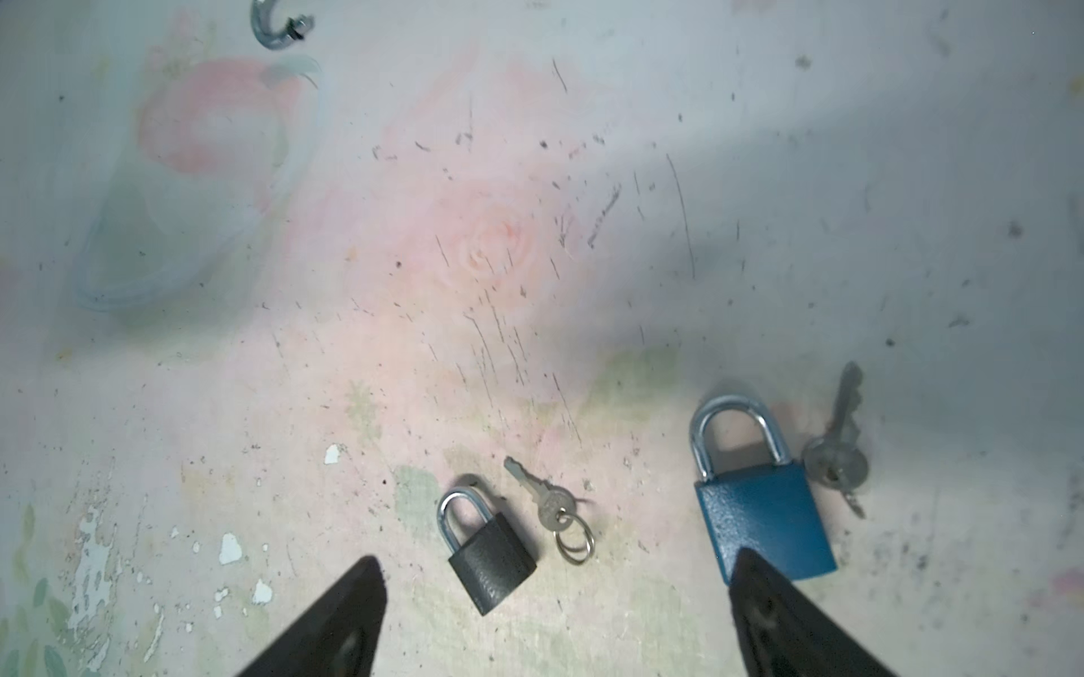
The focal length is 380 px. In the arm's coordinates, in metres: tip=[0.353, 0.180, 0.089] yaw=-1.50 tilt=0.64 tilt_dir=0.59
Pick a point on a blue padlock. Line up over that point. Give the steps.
Blue padlock: pixel (758, 506)
Where the gripper would land: (609, 492)
Error right in the picture ≈ 0.055 m
Error up in the picture ≈ 0.003 m
Picture right, in the arm's axes = (cos(yaw), sin(yaw)) = (cos(-1.50), sin(-1.50)) = (0.071, -0.997)
Picture up, in the arm's axes = (-sin(yaw), cos(yaw)) = (0.997, 0.071)
Move = error right × picture right + error up × picture up = 0.055 × (0.071, -0.997) + 0.003 × (0.997, 0.071) = (0.007, -0.055) m
New position = tip + move = (0.353, 0.180) + (0.007, -0.055) = (0.360, 0.125) m
Distance to move = √(0.007² + (-0.055)²) = 0.055 m
Already lined up (within 0.02 m)? 0.055 ≥ 0.02, so no
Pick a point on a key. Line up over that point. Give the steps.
Key: pixel (555, 501)
Where the gripper would land: (609, 492)
Error right in the picture ≈ -0.023 m
Error up in the picture ≈ -0.004 m
Picture right, in the arm's axes = (cos(yaw), sin(yaw)) = (cos(-1.50), sin(-1.50)) = (0.071, -0.997)
Picture up, in the arm's axes = (-sin(yaw), cos(yaw)) = (0.997, 0.071)
Move = error right × picture right + error up × picture up = -0.023 × (0.071, -0.997) + (-0.004) × (0.997, 0.071) = (-0.006, 0.023) m
New position = tip + move = (0.353, 0.180) + (-0.006, 0.023) = (0.347, 0.203) m
Distance to move = √((-0.006)² + 0.023²) = 0.024 m
Already lined up (within 0.02 m)? 0.024 ≥ 0.02, so no
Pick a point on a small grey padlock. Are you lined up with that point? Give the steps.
Small grey padlock: pixel (491, 562)
Where the gripper would land: (609, 492)
Error right in the picture ≈ -0.050 m
Error up in the picture ≈ -0.030 m
Picture right, in the arm's axes = (cos(yaw), sin(yaw)) = (cos(-1.50), sin(-1.50)) = (0.071, -0.997)
Picture up, in the arm's axes = (-sin(yaw), cos(yaw)) = (0.997, 0.071)
Move = error right × picture right + error up × picture up = -0.050 × (0.071, -0.997) + (-0.030) × (0.997, 0.071) = (-0.033, 0.048) m
New position = tip + move = (0.353, 0.180) + (-0.033, 0.048) = (0.320, 0.228) m
Distance to move = √((-0.033)² + 0.048²) = 0.058 m
Lined up (within 0.02 m)? 0.058 ≥ 0.02, so no
